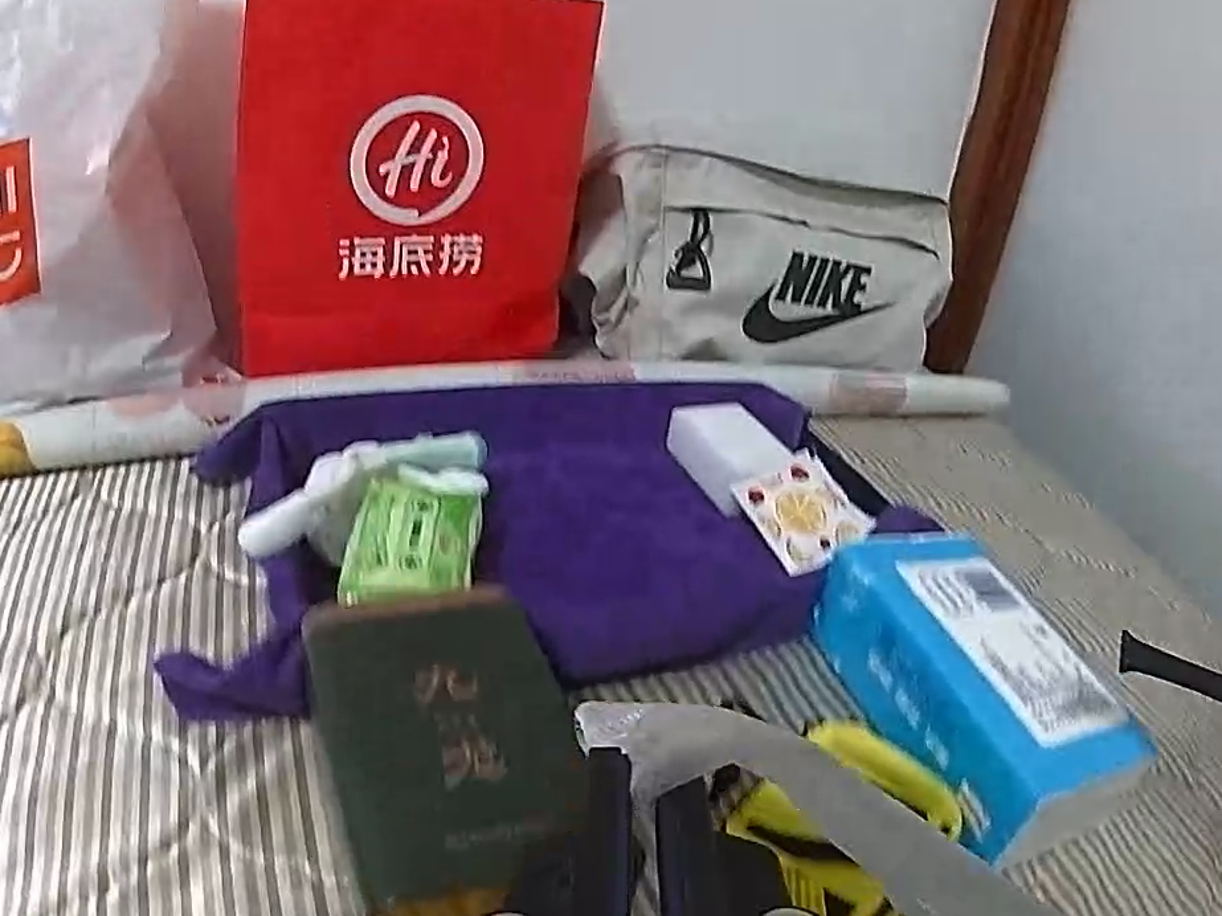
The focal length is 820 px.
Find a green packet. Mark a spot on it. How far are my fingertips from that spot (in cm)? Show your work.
Where the fingertips would meet: at (635, 776), depth ≈ 13.1 cm
Green packet: at (419, 520), depth ≈ 34.5 cm
Ahead = object depth - fingertip depth = 34.5 - 13.1 = 21.4 cm
Right of the fingertips ≈ -9.4 cm
Down from the fingertips ≈ -5.4 cm
Total distance = sqrt(ahead^2 + right^2 + down^2) = sqrt(21.4^2 + (-9.4)^2 + (-5.4)^2) = 24.0 cm
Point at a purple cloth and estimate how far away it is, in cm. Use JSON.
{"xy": [624, 568], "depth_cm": 40.7}
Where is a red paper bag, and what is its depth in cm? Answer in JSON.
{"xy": [411, 119], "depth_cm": 43.1}
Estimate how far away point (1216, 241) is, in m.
0.562
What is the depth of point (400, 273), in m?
0.493
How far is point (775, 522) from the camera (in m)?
0.442
